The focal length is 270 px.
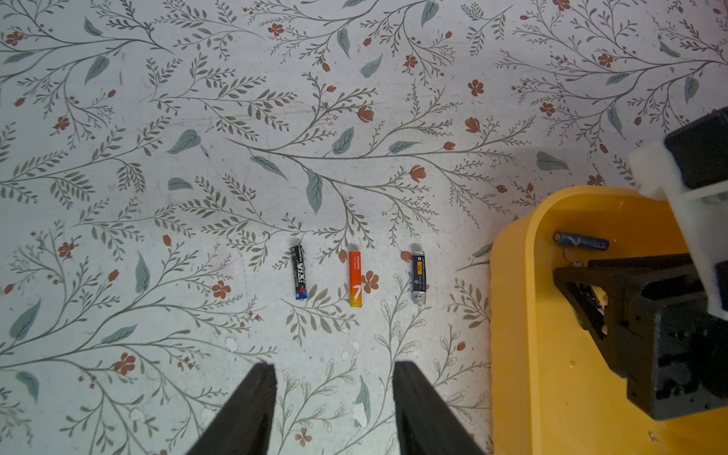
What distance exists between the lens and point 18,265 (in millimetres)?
207

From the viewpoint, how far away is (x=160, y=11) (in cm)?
26.0

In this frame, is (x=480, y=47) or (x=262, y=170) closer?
(x=262, y=170)

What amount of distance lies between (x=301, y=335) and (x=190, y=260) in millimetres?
113

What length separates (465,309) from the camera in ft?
0.800

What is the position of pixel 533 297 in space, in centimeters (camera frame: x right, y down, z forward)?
(10.4, 4.1, 18.1)

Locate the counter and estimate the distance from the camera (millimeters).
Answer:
[138, 148], 235 millimeters

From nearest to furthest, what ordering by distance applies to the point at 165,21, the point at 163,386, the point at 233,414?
the point at 233,414 → the point at 163,386 → the point at 165,21

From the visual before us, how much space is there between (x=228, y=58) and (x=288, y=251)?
192 millimetres

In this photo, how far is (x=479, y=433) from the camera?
0.228 metres

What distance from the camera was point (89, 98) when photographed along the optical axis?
23.8cm

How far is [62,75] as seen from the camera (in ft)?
0.780

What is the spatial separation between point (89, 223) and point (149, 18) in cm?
20.2

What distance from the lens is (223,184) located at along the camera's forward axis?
239mm

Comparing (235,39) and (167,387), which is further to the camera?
(235,39)

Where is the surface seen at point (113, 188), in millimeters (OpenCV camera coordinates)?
(-225, -33, 226)

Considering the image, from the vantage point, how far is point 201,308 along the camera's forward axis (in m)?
0.219

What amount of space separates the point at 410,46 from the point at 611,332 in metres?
0.275
